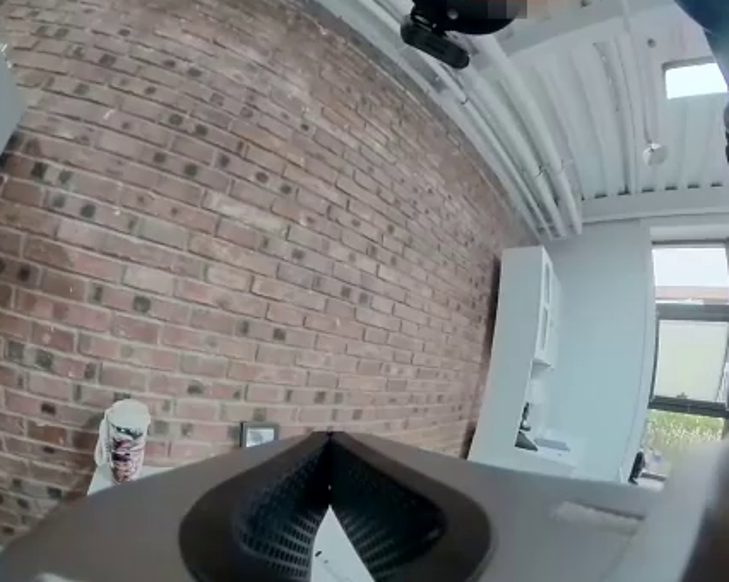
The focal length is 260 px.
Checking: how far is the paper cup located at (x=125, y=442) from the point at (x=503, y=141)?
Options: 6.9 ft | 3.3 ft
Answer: 6.9 ft
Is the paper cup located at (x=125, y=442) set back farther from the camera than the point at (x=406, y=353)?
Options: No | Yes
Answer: No
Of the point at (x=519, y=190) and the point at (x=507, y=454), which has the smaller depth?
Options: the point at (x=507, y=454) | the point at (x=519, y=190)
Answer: the point at (x=507, y=454)
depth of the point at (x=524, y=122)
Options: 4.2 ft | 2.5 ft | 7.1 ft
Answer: 4.2 ft
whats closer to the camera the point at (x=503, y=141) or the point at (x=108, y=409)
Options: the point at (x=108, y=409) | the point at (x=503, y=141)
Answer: the point at (x=108, y=409)
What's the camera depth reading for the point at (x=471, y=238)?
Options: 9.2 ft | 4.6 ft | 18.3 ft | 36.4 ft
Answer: 4.6 ft
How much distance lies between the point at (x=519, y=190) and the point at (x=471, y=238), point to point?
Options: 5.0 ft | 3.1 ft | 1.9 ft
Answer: 3.1 ft
